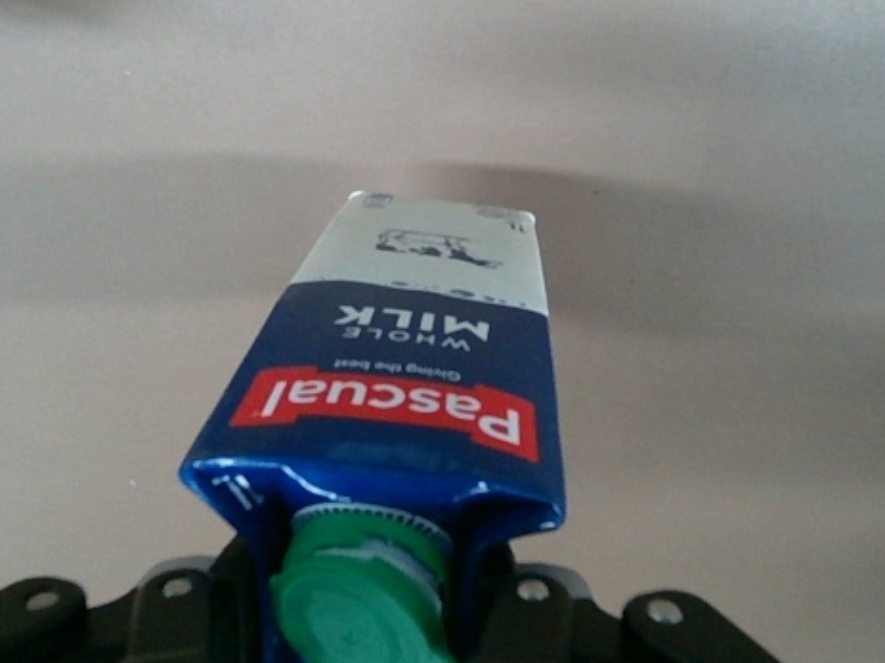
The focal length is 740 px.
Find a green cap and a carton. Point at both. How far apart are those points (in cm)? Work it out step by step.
Green cap: at (366, 627), depth ≈ 11.3 cm
Carton: at (411, 363), depth ≈ 14.2 cm
Gap across the image ≈ 3.8 cm
Depth gap = 14.2 - 11.3 = 2.9 cm
Distance = sqrt(gap across the image^2 + depth gap^2) = sqrt(3.8^2 + 2.9^2) = 4.8 cm
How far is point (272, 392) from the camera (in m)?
0.132
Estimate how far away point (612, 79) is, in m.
0.395
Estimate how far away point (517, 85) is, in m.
0.397
